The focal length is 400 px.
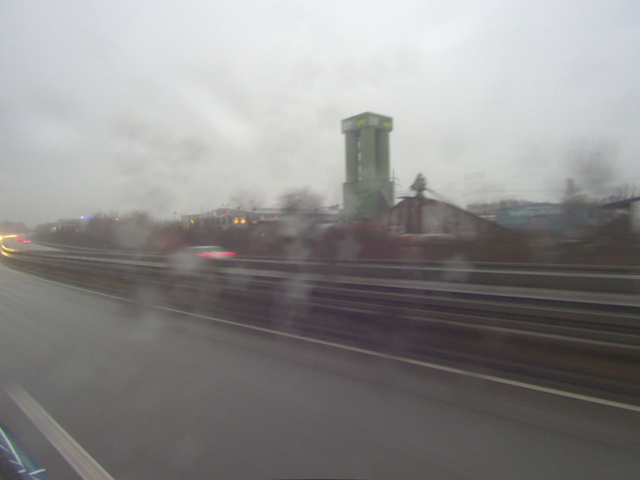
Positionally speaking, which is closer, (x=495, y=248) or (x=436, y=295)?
(x=436, y=295)

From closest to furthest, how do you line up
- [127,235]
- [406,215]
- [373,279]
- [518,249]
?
[373,279]
[518,249]
[127,235]
[406,215]

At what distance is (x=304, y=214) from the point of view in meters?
35.7

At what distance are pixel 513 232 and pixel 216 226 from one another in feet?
122

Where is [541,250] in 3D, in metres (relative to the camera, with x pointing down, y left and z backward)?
(0.45, -10.22, -18.42)

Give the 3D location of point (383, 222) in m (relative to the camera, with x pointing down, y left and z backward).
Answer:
(-1.35, -4.97, -31.06)

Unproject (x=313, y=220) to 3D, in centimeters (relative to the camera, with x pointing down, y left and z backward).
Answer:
(-164, 61, -3440)

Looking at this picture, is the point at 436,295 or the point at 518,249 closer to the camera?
the point at 436,295

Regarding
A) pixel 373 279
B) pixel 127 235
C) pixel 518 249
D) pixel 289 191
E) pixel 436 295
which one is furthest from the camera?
pixel 127 235

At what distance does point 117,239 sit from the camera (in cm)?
6315

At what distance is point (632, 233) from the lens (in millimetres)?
18623

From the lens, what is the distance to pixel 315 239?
33.9 metres

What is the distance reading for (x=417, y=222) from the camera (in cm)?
7451

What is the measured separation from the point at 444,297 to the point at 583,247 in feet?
50.1

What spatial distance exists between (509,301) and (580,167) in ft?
55.6

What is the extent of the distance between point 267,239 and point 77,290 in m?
27.3

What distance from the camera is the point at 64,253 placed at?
1972 centimetres

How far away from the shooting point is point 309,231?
35137 mm

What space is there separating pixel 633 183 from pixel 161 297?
21508 mm

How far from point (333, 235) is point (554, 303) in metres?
25.6

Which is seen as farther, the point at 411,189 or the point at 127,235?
the point at 411,189

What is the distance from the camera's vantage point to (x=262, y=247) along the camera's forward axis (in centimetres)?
3557

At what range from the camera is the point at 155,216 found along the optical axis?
222 feet
